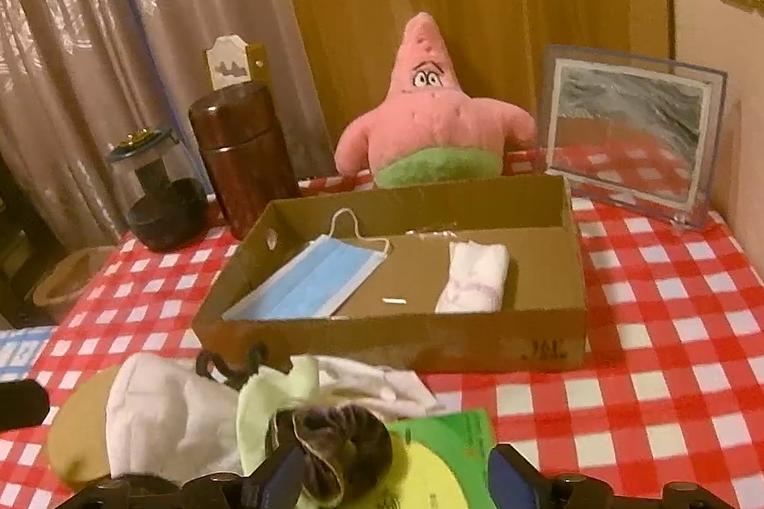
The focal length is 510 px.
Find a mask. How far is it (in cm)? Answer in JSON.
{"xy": [329, 268], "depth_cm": 55.5}
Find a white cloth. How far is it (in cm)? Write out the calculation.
Position in the image: (478, 268)
Edge pixels: (449, 274), (503, 284)
Size in pixels = sqrt((503 - 449)^2 + (284 - 274)^2) = 55 px
True size: about 5.2 cm
Depth = focal length * true size / size in pixels = 510 * 5.2 / 55 = 48.2 cm
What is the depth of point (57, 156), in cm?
168.3
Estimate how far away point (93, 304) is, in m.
0.624
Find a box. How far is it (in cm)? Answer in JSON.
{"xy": [538, 329], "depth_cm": 36.7}
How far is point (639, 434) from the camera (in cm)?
33.4
